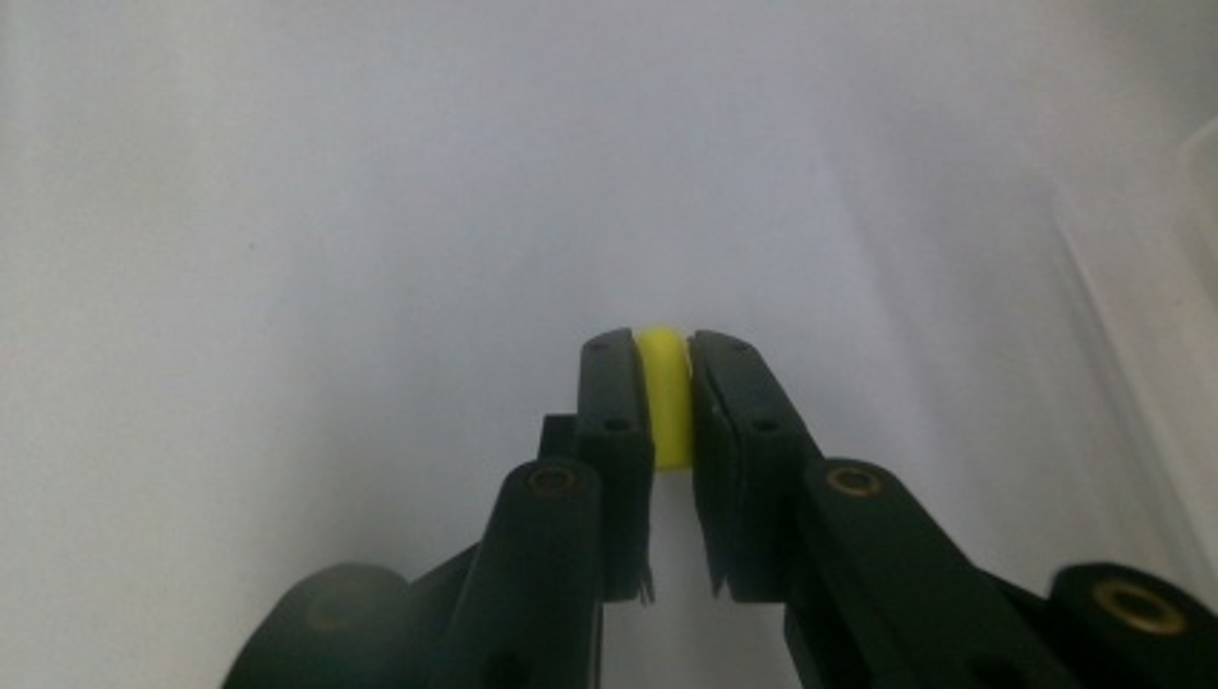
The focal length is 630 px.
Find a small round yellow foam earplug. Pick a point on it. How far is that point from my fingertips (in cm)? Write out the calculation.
Where the fingertips would meet: pixel (657, 379), depth ≈ 11.2 cm
Small round yellow foam earplug: pixel (662, 343), depth ≈ 9.5 cm
Forward = object depth - fingertip depth = 9.5 - 11.2 = -1.7 cm
Right of the fingertips ≈ -0.1 cm
Down from the fingertips ≈ -0.7 cm
Straight-line distance = sqrt(forward^2 + right^2 + down^2) = sqrt((-1.7)^2 + (-0.1)^2 + (-0.7)^2) = 1.8 cm
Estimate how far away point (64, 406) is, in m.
0.139
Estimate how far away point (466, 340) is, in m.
0.132
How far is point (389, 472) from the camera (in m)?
0.127
